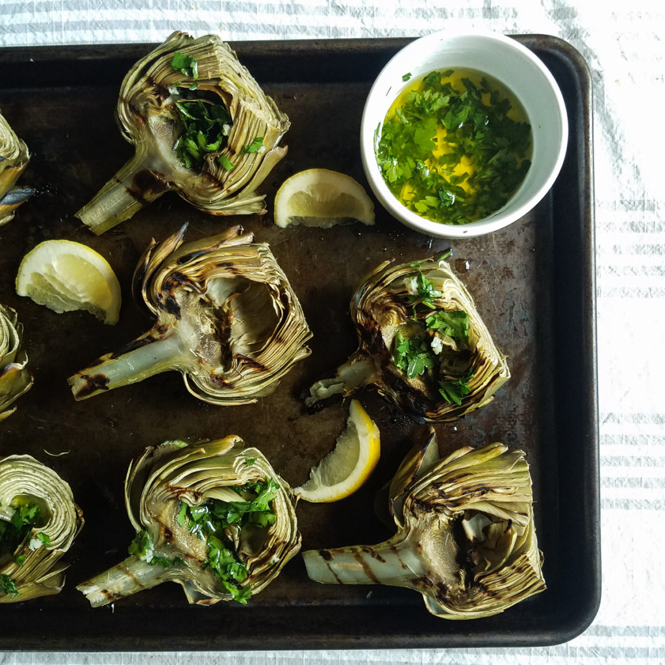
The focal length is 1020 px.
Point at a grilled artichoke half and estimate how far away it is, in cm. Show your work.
Pixel: (210, 322)
Edge pixels: (68, 380), (292, 292)
Size in the image = √((292 − 68)² + (380 − 292)²) = 241 px
Real size ≈ 11.5 cm
Depth = focal length × real size ÷ size in the image = 1020 × 11.5 ÷ 241 = 48.7 cm
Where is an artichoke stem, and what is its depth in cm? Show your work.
Pixel: (366, 564)
Edge pixels: (305, 564), (422, 564)
Size in the image = 422 − 305 = 117 px
Real size ≈ 5.8 cm
Depth = focal length × real size ÷ size in the image = 1020 × 5.8 ÷ 117 = 50.6 cm
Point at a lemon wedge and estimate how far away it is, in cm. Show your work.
Pixel: (71, 280)
Edge pixels: (21, 261), (119, 299)
Size in the image = √((119 − 21)² + (299 − 261)²) = 105 px
Real size ≈ 5.2 cm
Depth = focal length × real size ÷ size in the image = 1020 × 5.2 ÷ 105 = 50.5 cm
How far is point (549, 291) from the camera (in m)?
0.525
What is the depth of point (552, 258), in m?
0.525
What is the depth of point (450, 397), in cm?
48.5
